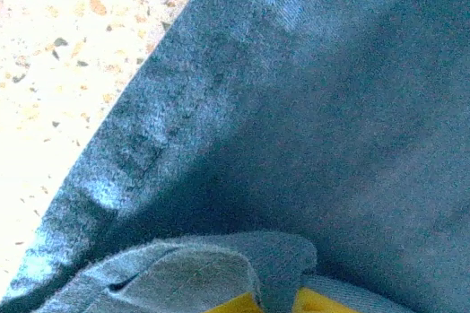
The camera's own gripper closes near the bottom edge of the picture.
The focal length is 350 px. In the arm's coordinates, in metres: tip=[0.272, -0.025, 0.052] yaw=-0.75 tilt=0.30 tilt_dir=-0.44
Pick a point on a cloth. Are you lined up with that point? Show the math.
Cloth: pixel (365, 111)
Where the gripper would land: (250, 227)
Gap right in the picture: about 0.045 m
Gap up in the picture: about 0.042 m
Picture right, in the arm's axes = (cos(yaw), sin(yaw)) = (cos(-0.75), sin(-0.75)) = (0.732, -0.682)
Picture up, in the arm's axes = (-sin(yaw), cos(yaw)) = (0.682, 0.732)
Move = gap right * picture right + gap up * picture up = 0.045 * (0.732, -0.682) + 0.042 * (0.682, 0.732) = (0.062, 0.000) m
New position = tip + move = (0.272, -0.025) + (0.062, 0.000) = (0.334, -0.025) m
Distance to move = sqrt(0.062^2 + 0.000^2) = 0.062 m
Lined up (within 0.02 m)? 0.062 >= 0.02, so no
